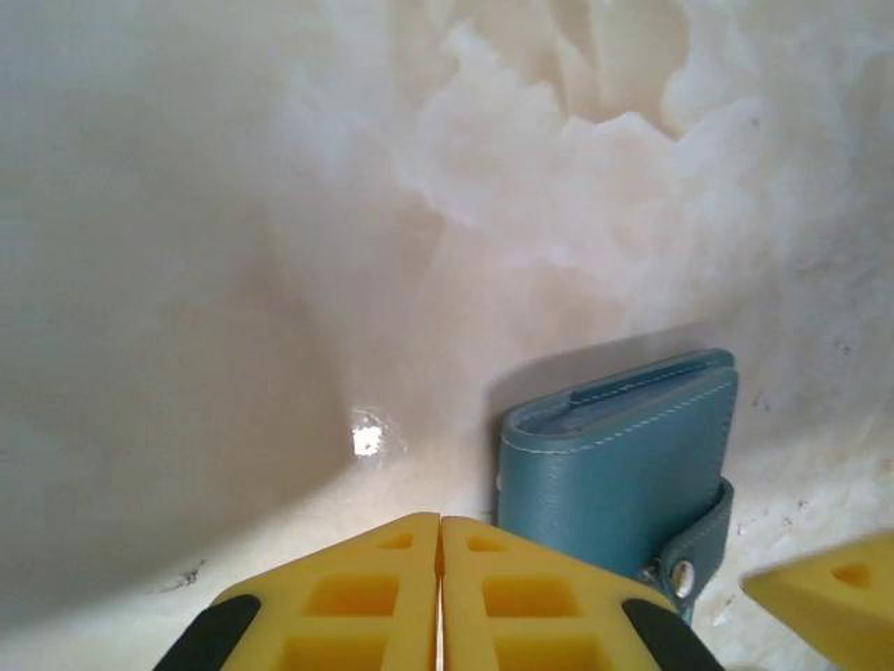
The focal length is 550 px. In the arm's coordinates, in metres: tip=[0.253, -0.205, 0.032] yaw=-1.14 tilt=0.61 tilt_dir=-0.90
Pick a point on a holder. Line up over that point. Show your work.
Holder: at (620, 462)
Going straight down, the gripper lands at: (387, 487)
Error right in the picture ≈ 0.047 m
Error up in the picture ≈ 0.000 m
Picture right, in the arm's axes = (cos(yaw), sin(yaw)) = (cos(-1.14), sin(-1.14)) = (0.418, -0.909)
Picture up, in the arm's axes = (-sin(yaw), cos(yaw)) = (0.909, 0.418)
Move = error right × picture right + error up × picture up = 0.047 × (0.418, -0.909) + 0.000 × (0.909, 0.418) = (0.020, -0.043) m
Target = tip + move = (0.253, -0.205) + (0.020, -0.043) = (0.273, -0.248) m
Distance to move = √(0.020² + (-0.043)²) = 0.047 m
Lined up before the move (within 0.02 m)? 0.047 ≥ 0.02, so no
